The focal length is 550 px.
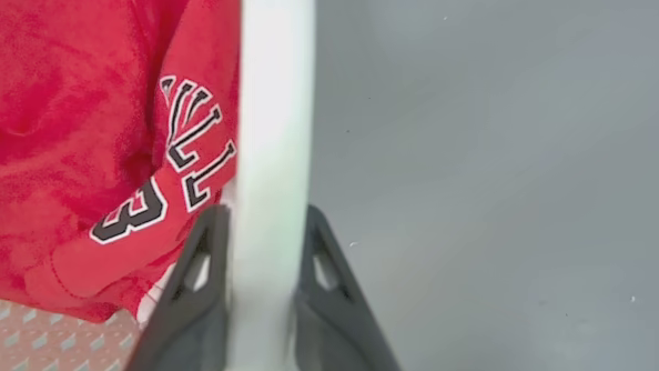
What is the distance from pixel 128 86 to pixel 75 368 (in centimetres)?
10.4

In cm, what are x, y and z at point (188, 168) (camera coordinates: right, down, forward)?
(-4.7, -0.6, 17.6)

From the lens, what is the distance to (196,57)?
0.589 ft

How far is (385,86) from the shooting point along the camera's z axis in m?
0.26

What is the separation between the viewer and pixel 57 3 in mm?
172

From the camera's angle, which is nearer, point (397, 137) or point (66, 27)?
point (66, 27)

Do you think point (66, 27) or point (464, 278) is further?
point (464, 278)

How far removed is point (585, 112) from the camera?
0.848 ft

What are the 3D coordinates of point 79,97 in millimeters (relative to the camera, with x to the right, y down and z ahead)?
(-85, -30, 177)

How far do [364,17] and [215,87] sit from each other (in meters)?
0.10

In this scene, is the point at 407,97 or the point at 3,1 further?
the point at 407,97

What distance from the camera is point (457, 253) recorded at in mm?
276

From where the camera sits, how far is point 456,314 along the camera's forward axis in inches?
11.12

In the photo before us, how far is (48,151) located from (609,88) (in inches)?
9.14

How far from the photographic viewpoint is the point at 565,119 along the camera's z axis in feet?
0.85

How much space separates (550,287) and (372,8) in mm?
156

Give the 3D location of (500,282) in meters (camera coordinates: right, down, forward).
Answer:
(0.081, 0.047, 0.277)

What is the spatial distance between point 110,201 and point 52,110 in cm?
3.7

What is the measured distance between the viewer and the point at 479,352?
11.25 inches

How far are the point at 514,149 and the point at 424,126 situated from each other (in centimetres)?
4.1

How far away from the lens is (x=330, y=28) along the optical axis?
0.26m
